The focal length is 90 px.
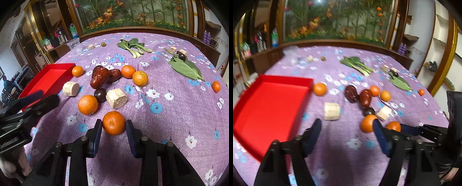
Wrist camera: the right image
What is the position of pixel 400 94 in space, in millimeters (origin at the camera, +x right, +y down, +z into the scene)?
(197, -7, 284)

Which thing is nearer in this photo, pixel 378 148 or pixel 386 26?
pixel 378 148

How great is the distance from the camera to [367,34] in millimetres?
1156

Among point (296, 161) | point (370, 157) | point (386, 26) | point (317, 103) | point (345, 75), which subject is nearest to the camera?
point (296, 161)

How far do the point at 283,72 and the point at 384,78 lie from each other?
0.432m

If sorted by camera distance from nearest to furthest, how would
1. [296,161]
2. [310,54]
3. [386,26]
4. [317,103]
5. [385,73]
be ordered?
1. [296,161]
2. [317,103]
3. [385,73]
4. [310,54]
5. [386,26]

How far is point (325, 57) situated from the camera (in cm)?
43.8

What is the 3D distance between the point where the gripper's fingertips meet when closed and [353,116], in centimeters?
6.6

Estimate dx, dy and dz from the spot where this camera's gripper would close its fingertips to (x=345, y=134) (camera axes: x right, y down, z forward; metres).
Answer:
(-0.003, 0.039, 0.029)

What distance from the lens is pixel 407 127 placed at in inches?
5.80

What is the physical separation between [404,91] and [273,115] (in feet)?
1.469

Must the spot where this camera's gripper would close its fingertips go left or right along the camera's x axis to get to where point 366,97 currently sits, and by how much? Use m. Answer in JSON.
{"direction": "right", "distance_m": 0.043}

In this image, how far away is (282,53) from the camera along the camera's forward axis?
3.298ft

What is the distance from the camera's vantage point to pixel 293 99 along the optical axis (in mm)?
198

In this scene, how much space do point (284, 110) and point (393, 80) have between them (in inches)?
15.94

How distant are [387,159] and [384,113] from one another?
0.098m

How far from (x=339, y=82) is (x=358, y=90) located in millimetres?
69

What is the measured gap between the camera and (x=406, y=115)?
8.43 inches

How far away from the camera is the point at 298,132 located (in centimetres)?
14.3

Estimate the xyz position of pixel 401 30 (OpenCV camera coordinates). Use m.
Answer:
(0.991, -1.198, 1.023)

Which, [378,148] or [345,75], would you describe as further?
[345,75]

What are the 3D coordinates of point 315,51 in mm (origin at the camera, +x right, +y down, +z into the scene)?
(-211, -299, 505)

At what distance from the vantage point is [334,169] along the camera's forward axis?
10.5cm

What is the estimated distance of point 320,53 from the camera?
0.474 m

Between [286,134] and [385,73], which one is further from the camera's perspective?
[385,73]

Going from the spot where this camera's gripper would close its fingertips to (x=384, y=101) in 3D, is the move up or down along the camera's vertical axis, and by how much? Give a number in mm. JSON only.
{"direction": "up", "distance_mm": 21}

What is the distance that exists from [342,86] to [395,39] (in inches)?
67.54
